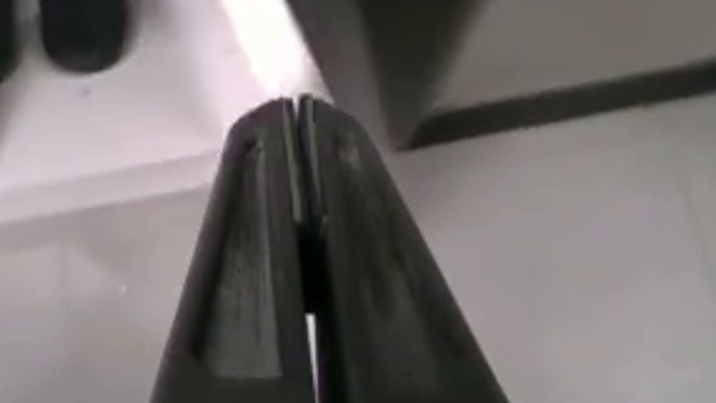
In this image, is point x=614, y=224 over 240 cm away from the camera?
No
From the camera, how far is point x=106, y=256?
102.9 cm
Please report the distance between the lens and point x=456, y=209.
107.3 cm
Does point x=494, y=6 appear deeper in the image than point x=602, y=131?
No
How far are point x=602, y=131 and point x=456, y=209 from each other?
21.0 cm
Between point x=474, y=158 and point x=494, y=6, what's the distance?
50.3 cm
For the log: distance between point x=106, y=256 and point x=614, y=224?
64.6 cm
